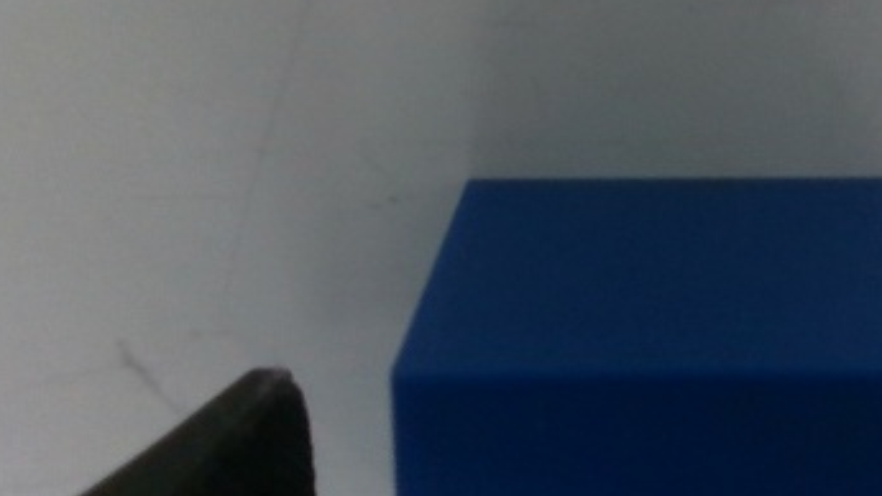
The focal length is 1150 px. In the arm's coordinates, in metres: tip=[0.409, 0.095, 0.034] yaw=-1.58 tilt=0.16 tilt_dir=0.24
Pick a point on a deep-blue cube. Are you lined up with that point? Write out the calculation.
Deep-blue cube: at (735, 389)
Where the gripper would land: (665, 454)
Offset right in the image ≈ 0.006 m
Offset up in the image ≈ 0.015 m
Image right, in the arm's axes = (cos(yaw), sin(yaw)) = (cos(-1.58), sin(-1.58)) = (-0.009, -1.000)
Image up, in the arm's axes = (-sin(yaw), cos(yaw)) = (1.000, -0.009)
Move = offset right × image right + offset up × image up = 0.006 × (-0.009, -1.000) + 0.015 × (1.000, -0.009) = (0.015, -0.006) m
New position = tip + move = (0.409, 0.095) + (0.015, -0.006) = (0.424, 0.089) m
Length of the move = √(0.015² + (-0.006)²) = 0.016 m
Lined up (within 0.02 m)? 0.016 < 0.02, so yes
